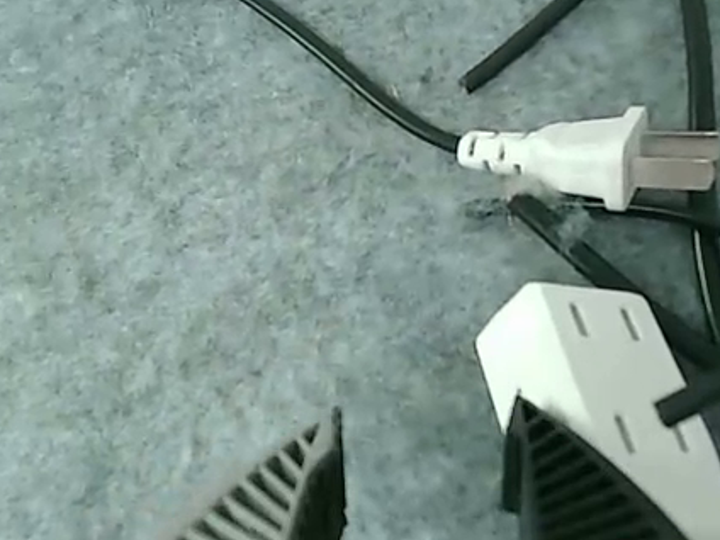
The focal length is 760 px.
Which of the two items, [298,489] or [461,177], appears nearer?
[298,489]

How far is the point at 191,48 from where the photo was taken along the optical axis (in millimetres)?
209

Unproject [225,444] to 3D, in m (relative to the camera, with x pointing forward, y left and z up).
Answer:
(0.171, 0.030, -0.039)

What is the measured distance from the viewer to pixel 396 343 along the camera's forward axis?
168 mm

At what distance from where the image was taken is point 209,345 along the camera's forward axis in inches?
7.09

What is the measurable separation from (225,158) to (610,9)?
3.90 inches

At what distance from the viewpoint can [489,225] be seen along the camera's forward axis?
0.558 ft

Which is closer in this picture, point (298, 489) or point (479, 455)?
point (298, 489)

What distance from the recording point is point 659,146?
15.2 cm

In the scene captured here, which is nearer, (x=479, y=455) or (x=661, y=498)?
(x=661, y=498)

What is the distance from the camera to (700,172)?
0.145 meters

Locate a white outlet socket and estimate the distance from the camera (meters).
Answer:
[605,377], 0.125 meters

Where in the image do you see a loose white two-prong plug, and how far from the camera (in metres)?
[588,158], 0.149 metres

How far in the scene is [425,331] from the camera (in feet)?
0.546

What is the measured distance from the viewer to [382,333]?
169 millimetres

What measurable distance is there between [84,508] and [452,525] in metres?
0.084

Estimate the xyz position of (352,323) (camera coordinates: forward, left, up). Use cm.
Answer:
(17.2, 0.2, -1.2)

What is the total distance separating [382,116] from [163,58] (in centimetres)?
6.4
